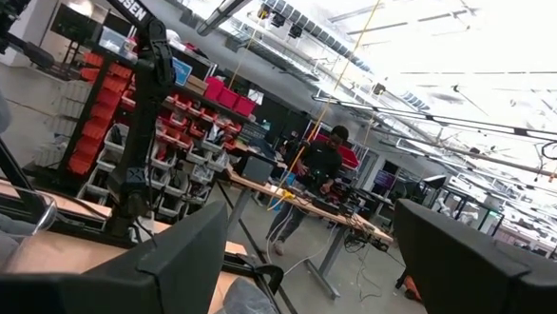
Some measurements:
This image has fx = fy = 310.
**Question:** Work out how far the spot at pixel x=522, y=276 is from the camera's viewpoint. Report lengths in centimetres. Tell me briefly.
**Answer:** The range from the camera to the spot at pixel x=522, y=276 is 5.7 cm.

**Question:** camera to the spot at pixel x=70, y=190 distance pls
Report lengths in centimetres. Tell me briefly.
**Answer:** The spot at pixel x=70, y=190 lies at roughly 214.2 cm from the camera.

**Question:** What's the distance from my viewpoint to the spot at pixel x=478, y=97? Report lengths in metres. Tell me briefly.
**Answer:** The camera is separated from the spot at pixel x=478, y=97 by 4.282 m.

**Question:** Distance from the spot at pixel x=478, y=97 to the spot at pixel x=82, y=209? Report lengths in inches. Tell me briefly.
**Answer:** distance from the spot at pixel x=82, y=209 to the spot at pixel x=478, y=97 is roughly 193.8 in

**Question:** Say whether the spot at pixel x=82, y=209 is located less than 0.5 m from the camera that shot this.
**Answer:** no

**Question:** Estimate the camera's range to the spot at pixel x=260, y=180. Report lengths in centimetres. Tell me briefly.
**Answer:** The spot at pixel x=260, y=180 is at a depth of 242.9 cm.

